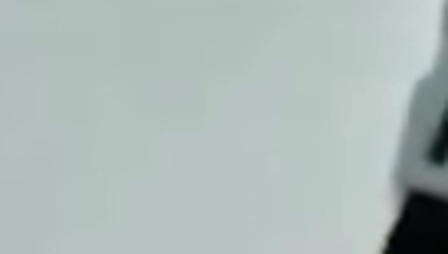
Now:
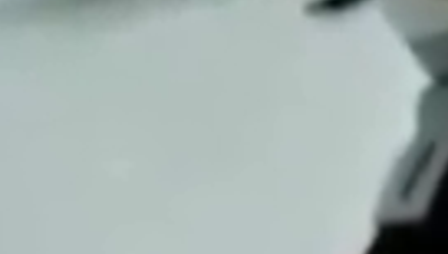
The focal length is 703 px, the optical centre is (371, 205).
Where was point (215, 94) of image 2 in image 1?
[207, 11]
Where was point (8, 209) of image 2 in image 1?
out of view
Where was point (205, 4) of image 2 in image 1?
out of view
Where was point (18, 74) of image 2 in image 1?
out of view
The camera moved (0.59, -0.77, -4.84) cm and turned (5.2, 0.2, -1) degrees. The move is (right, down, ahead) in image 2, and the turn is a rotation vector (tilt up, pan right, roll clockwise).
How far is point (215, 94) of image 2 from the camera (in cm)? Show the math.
Same point in image 1: (207, 11)
Lens distortion: too large to triangulate
Depth ≈ 48.9 cm
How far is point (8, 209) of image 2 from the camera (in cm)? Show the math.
Same point in image 1: out of view, so can't triangulate
Depth ≈ 34.3 cm
